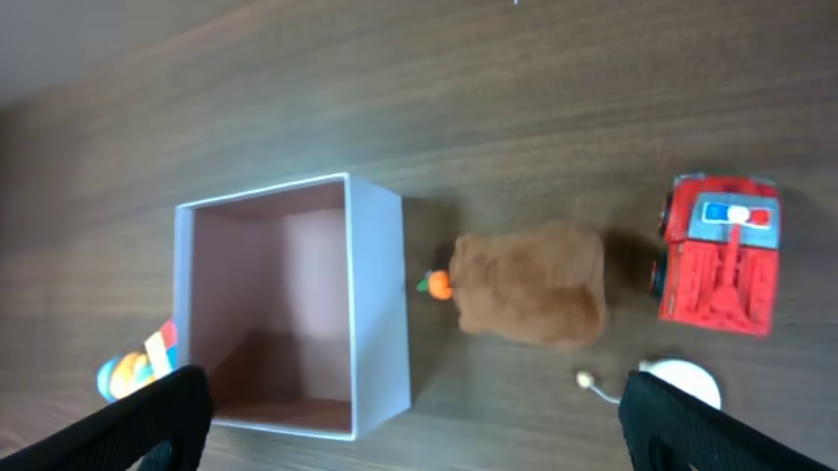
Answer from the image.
(1) which direction does the container near x=292, y=309 need to be dragged to reach the brown plush near x=528, y=272, right or left?
Solution: Right
(2) Toward which side of the picture must the red toy truck near x=714, y=270 be pushed to come into line with the gripper?
Solution: Left
(3) Relative to the container near x=292, y=309, is the brown plush near x=528, y=272 farther from or closer to the camera?
Solution: Closer
(4) Would getting the container near x=292, y=309 to the red toy truck near x=714, y=270 involve moving it closer to the camera or farther from the camera?
Solution: Closer
